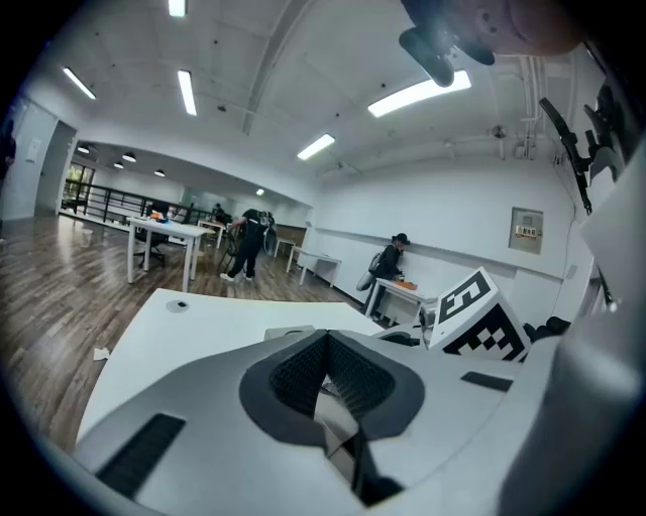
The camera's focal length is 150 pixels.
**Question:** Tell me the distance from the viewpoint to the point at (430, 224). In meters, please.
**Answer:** 2.103 m or so.

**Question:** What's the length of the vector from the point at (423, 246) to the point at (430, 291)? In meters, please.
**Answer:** My estimate is 0.728 m.

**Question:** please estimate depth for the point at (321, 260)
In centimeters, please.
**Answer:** 428.9 cm or so.

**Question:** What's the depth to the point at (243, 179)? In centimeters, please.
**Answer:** 350.3 cm, roughly.

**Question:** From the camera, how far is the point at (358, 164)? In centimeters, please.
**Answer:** The point at (358, 164) sits about 321.1 cm away.

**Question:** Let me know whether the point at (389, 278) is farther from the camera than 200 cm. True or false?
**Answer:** True.

